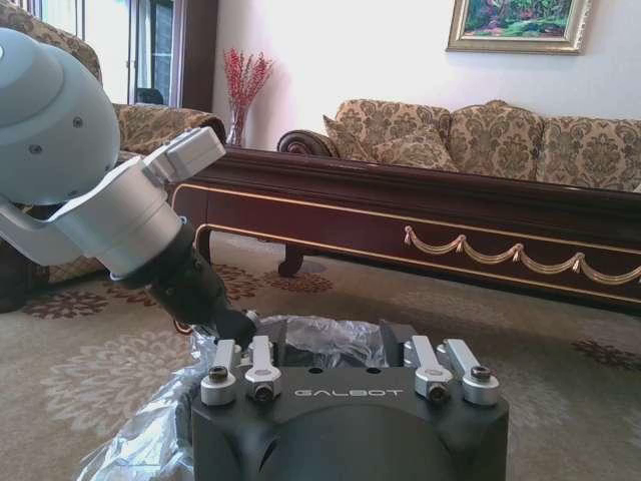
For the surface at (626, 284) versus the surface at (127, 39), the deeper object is the surface at (127, 39).
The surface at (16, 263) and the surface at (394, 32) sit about 8.7 ft from each other.
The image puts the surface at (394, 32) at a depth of 9.0 ft.
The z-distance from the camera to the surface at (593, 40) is 7.8 ft.
